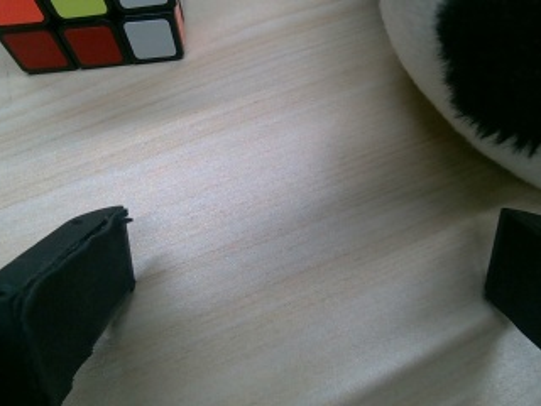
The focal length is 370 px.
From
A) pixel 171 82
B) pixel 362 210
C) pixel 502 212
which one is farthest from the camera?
pixel 171 82

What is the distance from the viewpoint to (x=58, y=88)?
0.13m

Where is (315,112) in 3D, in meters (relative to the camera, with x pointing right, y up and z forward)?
(0.015, 0.030, 0.121)

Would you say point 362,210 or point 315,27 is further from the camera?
point 315,27

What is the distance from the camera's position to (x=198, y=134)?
11.8 centimetres

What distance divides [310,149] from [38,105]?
0.305ft

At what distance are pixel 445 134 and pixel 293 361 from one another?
84 millimetres

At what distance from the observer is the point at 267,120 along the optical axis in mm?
120

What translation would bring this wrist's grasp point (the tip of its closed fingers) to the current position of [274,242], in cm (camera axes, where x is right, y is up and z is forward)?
(-1.0, -0.3, -1.2)

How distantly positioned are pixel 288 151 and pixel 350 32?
0.194ft

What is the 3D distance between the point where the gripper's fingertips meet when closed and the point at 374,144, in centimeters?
3.4

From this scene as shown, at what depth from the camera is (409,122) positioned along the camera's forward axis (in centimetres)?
11.9

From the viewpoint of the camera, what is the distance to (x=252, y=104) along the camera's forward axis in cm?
12.3

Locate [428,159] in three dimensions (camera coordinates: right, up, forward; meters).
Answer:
(0.049, 0.013, 0.113)

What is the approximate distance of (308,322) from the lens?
9.2 centimetres

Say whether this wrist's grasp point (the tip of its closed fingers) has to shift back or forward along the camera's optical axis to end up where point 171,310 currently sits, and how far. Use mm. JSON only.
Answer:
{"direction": "back", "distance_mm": 19}

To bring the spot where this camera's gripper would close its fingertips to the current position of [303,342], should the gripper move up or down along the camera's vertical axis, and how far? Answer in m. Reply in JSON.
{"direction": "down", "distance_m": 0.027}

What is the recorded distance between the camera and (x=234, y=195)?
10.8cm

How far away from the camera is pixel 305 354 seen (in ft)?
0.29

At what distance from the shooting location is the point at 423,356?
0.09 meters

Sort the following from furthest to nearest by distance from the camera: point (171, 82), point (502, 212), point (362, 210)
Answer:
point (171, 82), point (362, 210), point (502, 212)

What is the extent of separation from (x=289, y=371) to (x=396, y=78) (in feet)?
0.33

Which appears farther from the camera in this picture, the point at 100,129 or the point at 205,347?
the point at 100,129

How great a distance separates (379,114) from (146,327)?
9.5cm

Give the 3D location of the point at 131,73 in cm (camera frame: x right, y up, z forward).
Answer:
(-4.9, 4.6, 13.0)
